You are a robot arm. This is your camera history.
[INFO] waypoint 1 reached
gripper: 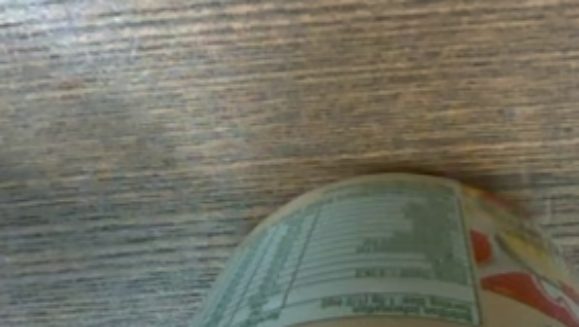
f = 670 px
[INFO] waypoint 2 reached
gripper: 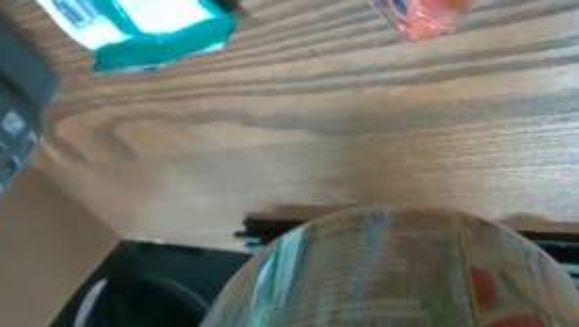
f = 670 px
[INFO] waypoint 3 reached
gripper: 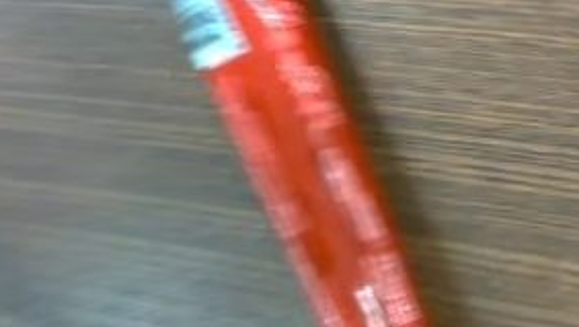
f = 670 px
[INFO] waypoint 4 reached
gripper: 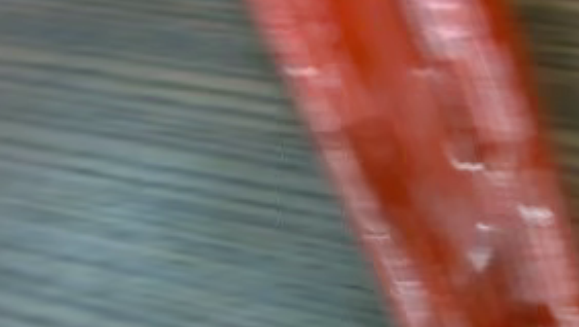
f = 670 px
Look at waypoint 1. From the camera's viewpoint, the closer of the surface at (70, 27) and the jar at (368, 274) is the jar at (368, 274).
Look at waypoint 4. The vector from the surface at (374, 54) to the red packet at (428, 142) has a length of 1.3 cm.
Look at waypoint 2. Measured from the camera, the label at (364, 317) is 7.6 cm away.
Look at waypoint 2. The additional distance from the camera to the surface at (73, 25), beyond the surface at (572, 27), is 19.1 cm.
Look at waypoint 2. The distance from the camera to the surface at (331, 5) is 29.3 cm.
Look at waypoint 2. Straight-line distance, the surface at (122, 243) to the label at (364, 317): 155.5 cm.
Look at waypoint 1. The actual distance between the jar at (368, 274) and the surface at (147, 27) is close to 5.6 cm.
